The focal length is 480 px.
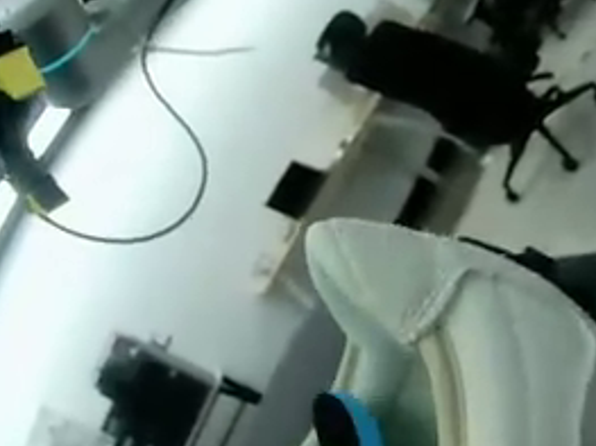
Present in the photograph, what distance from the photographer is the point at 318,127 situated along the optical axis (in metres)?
3.333

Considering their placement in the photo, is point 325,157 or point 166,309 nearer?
point 166,309

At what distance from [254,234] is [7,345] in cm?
190.1

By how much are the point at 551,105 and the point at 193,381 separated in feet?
7.451

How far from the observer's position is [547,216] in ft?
5.523

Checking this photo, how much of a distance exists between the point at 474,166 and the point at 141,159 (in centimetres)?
216.0

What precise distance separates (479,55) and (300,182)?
145.3cm

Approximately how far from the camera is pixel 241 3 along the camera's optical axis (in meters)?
3.469

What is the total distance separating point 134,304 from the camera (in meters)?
2.937

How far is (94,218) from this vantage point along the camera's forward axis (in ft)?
9.901

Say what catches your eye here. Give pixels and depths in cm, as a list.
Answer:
- shoe (497, 392): 9.5 cm

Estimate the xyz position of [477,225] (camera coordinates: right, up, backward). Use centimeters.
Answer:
(88.4, 0.4, -226.8)

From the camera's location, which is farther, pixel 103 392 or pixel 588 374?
pixel 103 392

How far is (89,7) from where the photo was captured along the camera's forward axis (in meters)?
0.526

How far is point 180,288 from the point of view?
9.829 feet

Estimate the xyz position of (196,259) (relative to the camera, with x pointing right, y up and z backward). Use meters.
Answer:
(-0.660, -0.219, -3.047)

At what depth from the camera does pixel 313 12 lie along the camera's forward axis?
11.540ft

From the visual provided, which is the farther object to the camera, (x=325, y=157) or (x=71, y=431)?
(x=325, y=157)
